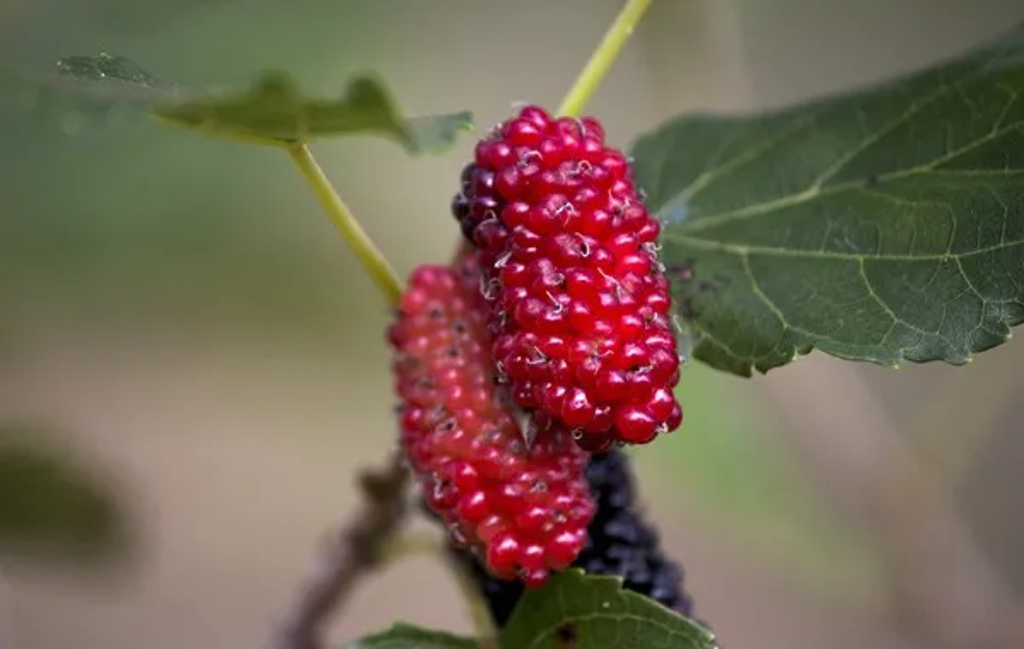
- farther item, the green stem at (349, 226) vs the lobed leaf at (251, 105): green stem
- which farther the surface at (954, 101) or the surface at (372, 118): surface at (954, 101)
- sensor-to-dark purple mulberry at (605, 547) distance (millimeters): 152
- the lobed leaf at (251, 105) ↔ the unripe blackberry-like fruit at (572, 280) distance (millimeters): 26
